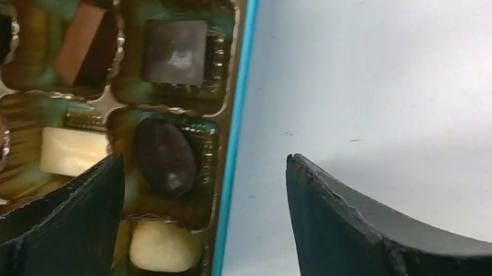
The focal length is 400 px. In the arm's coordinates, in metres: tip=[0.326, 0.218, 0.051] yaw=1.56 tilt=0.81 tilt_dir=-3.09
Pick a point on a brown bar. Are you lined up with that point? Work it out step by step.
Brown bar: at (86, 22)
Where the gripper would land if it went straight down: (207, 152)
Error right in the picture ≈ -0.049 m
Error up in the picture ≈ 0.054 m
Picture right, in the arm's axes = (cos(yaw), sin(yaw)) = (cos(1.56), sin(1.56)) = (0.011, 1.000)
Picture up, in the arm's axes = (-sin(yaw), cos(yaw)) = (-1.000, 0.011)
Move = error right × picture right + error up × picture up = -0.049 × (0.011, 1.000) + 0.054 × (-1.000, 0.011) = (-0.055, -0.048) m
New position = tip + move = (0.326, 0.218) + (-0.055, -0.048) = (0.271, 0.170) m
Length of the move = √((-0.055)² + (-0.048)²) = 0.073 m
Lined up (within 0.02 m)? 0.073 ≥ 0.02, so no
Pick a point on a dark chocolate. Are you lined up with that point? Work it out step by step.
Dark chocolate: at (162, 148)
Where the gripper would land if it went straight down: (207, 152)
Error right in the picture ≈ -0.018 m
Error up in the picture ≈ 0.002 m
Picture right, in the arm's axes = (cos(yaw), sin(yaw)) = (cos(1.56), sin(1.56)) = (0.011, 1.000)
Picture up, in the arm's axes = (-sin(yaw), cos(yaw)) = (-1.000, 0.011)
Move = error right × picture right + error up × picture up = -0.018 × (0.011, 1.000) + 0.002 × (-1.000, 0.011) = (-0.002, -0.018) m
New position = tip + move = (0.326, 0.218) + (-0.002, -0.018) = (0.324, 0.200) m
Length of the move = √((-0.002)² + (-0.018)²) = 0.018 m
Lined up (within 0.02 m)? 0.018 < 0.02, so yes
